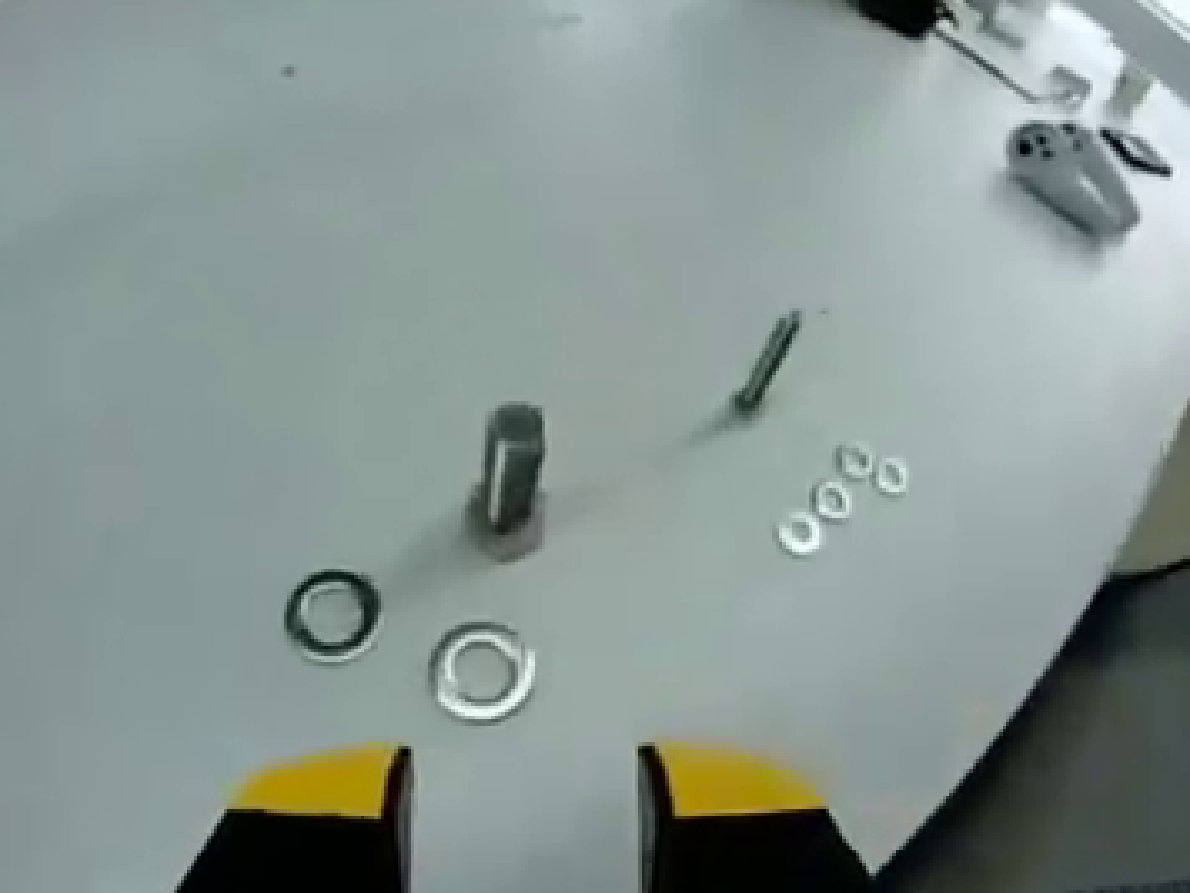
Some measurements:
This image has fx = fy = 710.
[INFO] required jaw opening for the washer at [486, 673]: 3.8 centimetres
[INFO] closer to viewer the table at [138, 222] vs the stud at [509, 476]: The stud
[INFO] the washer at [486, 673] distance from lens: 24.0 centimetres
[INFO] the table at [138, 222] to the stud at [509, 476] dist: 29.3 centimetres
